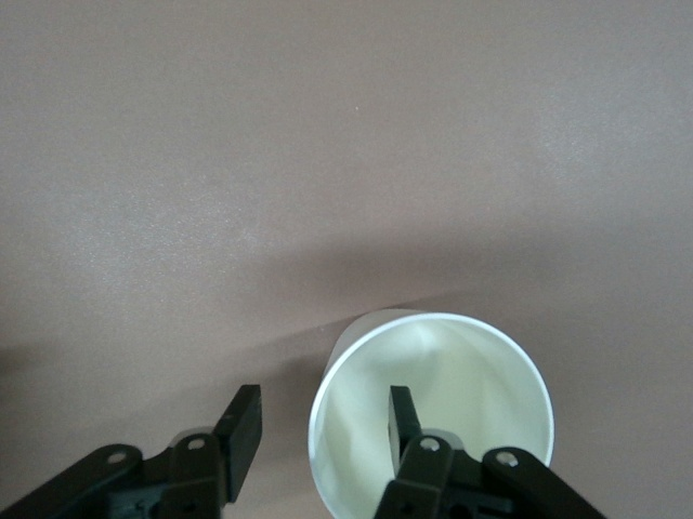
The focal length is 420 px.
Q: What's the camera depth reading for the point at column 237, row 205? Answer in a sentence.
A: The photo places the point at column 237, row 205 at a depth of 20.1 cm.
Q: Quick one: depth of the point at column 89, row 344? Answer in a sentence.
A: The point at column 89, row 344 appears at a camera distance of 19.7 cm.
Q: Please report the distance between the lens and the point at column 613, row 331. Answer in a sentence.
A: Looking through the camera, the point at column 613, row 331 is about 21.9 cm away.
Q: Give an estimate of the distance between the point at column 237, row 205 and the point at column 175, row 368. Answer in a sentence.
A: The distance from the point at column 237, row 205 to the point at column 175, row 368 is 8.4 cm.
